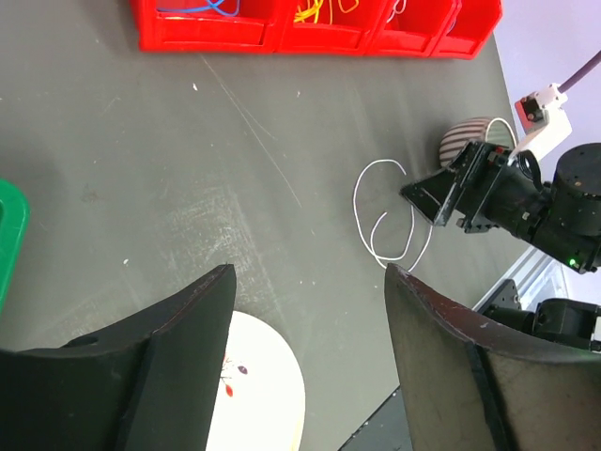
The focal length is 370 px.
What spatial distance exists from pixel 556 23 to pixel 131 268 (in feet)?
2.44

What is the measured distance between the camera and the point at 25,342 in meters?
0.24

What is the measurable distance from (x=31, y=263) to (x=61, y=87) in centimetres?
12.7

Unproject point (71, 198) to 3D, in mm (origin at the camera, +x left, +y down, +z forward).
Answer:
(170, -20, 264)

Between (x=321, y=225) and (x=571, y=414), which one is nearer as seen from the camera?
(x=571, y=414)

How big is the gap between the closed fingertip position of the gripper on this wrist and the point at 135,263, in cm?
19.3

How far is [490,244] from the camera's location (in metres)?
0.61

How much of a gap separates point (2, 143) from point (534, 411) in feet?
1.03

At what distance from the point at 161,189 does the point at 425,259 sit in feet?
1.17

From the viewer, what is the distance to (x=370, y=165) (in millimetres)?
447

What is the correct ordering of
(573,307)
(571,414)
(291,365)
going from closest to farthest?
(571,414), (291,365), (573,307)

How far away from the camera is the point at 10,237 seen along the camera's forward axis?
194 millimetres

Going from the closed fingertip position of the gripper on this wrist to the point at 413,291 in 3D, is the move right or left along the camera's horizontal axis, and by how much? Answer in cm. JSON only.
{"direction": "right", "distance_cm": 3.2}

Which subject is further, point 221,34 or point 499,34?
point 499,34

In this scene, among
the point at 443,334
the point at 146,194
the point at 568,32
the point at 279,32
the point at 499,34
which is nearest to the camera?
the point at 443,334

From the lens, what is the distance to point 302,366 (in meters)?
0.38

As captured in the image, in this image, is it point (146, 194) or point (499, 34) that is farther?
point (499, 34)

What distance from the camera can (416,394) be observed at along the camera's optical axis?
0.344 ft

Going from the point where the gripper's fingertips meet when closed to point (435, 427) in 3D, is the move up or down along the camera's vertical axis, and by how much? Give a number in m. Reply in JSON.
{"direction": "down", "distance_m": 0.030}

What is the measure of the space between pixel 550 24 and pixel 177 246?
70.5 centimetres

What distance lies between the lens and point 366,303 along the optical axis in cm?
43.4

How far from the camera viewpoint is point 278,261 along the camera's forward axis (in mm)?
365

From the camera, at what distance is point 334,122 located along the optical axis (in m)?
0.42

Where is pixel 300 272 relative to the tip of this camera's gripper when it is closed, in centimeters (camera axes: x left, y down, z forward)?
(0.5, 2.9, 23.1)

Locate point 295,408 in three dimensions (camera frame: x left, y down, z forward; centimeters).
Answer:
(1.0, 17.7, 35.5)

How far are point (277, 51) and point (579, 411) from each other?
35.4cm

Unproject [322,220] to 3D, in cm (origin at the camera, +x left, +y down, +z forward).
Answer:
(-1.9, -0.6, 40.0)
